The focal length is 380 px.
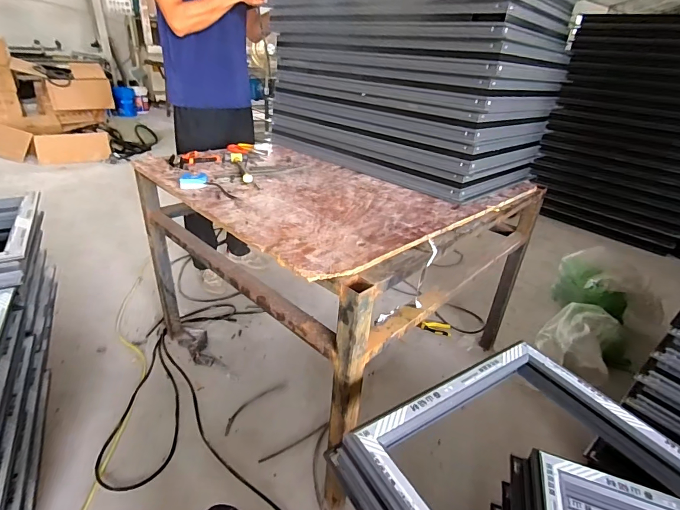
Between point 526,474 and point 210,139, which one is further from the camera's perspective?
point 210,139

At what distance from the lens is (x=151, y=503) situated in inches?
39.17

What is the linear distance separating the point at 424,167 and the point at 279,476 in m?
1.00

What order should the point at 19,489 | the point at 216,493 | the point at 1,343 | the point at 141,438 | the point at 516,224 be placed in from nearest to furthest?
the point at 19,489 < the point at 1,343 < the point at 216,493 < the point at 141,438 < the point at 516,224

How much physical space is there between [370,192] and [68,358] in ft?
4.14

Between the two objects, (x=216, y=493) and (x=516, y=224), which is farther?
(x=516, y=224)

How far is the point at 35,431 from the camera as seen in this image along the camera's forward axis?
37.84 inches

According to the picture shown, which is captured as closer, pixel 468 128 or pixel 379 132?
pixel 468 128

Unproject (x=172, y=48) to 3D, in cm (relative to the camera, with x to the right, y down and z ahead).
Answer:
(-62.0, -76.1, 139.6)

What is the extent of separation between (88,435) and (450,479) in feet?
3.60

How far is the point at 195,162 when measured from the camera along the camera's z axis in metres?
1.20

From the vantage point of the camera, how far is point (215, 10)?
53.25 inches

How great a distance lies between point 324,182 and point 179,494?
3.115 ft

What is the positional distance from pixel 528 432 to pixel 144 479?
1.15 metres

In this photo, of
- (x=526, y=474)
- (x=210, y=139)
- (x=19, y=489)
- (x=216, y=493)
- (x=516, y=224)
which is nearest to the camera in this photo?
(x=526, y=474)

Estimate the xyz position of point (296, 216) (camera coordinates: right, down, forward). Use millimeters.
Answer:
(-103, -89, 885)

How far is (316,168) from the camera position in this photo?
1240 millimetres

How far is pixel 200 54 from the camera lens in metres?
1.45

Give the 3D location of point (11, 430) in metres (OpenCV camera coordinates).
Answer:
(-0.718, 0.383, 0.827)

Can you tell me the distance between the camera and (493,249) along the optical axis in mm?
1336

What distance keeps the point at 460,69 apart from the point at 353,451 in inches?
35.69

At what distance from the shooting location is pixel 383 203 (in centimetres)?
99.3

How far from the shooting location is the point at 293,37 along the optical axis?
1329 millimetres
